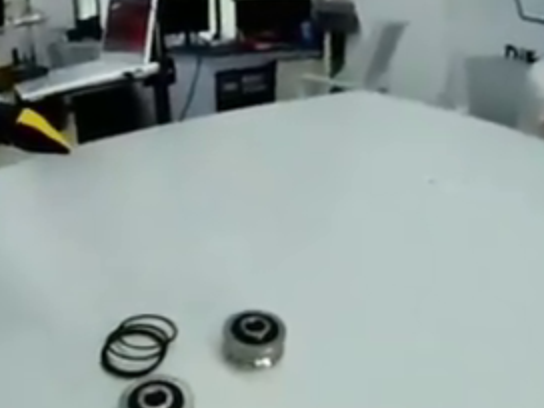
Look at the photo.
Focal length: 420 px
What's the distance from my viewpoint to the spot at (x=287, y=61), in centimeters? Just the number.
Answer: 242.4
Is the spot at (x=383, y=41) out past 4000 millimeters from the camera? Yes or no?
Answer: No.
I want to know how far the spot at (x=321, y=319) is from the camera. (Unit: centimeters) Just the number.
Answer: 31.1
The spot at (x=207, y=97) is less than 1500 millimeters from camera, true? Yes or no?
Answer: No.
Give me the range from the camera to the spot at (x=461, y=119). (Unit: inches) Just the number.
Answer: 40.7
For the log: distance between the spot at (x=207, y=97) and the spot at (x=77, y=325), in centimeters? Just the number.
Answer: 211.7
